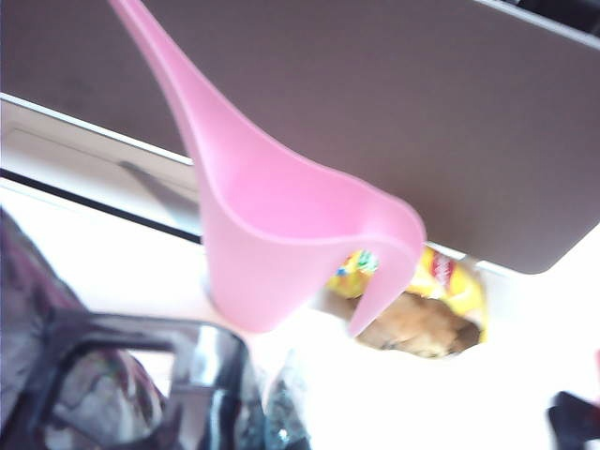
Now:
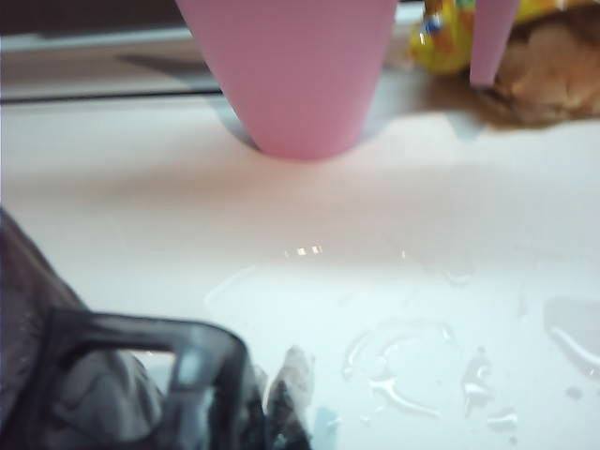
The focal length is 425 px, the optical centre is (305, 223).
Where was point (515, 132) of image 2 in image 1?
[366, 346]
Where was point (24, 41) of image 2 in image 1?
[38, 109]
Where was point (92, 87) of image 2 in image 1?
[97, 192]
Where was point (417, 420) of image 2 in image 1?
out of view
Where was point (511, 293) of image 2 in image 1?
out of view
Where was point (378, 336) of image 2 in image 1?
out of view
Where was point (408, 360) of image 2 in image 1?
out of view
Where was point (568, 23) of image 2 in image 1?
[413, 292]
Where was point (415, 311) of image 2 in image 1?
out of view
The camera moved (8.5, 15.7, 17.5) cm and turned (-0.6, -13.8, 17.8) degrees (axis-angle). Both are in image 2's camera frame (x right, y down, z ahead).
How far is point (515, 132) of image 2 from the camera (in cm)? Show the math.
Same point in image 1: (366, 346)
Lens distortion: small
Without the rotation = (366, 346) rotated by (0.6, 13.8, -17.8) degrees = (512, 308)
Shift in y = 308 - 132 = 176 px
Pixels from centre = 308 - 223 = 85 px
Depth = (focal length * move down - pixels from centre * move ahead) / shift = (425 * 15.7 - 85 * 17.5) / 176 = (6672.5 - 1487.5) / 176 = 5185 / 176 = 29.5 cm
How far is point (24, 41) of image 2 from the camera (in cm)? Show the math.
Same point in image 1: (38, 109)
Lens distortion: small
Without the rotation = (38, 109) rotated by (0.6, 13.8, -17.8) degrees = (143, 180)
Shift in y = 180 - 41 = 139 px
Pixels from centre = 180 - 223 = -43 px
Depth = (focal length * move down - pixels from centre * move ahead) / shift = (425 * 15.7 - (-43) * 17.5) / 139 = (6672.5 - (-752.5)) / 139 = 7425 / 139 = 53.4 cm
